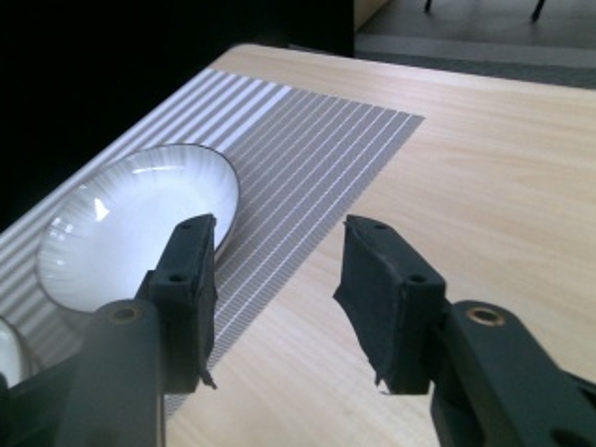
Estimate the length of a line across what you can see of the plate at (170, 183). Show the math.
Actual span ≈ 18.0 cm
Edges: (37, 273), (235, 174)
Span in pixels = √((235 - 37)² + (273 - 174)²) = 221 px
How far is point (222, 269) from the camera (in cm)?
31.0
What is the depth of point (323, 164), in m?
0.351
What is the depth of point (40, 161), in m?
1.010
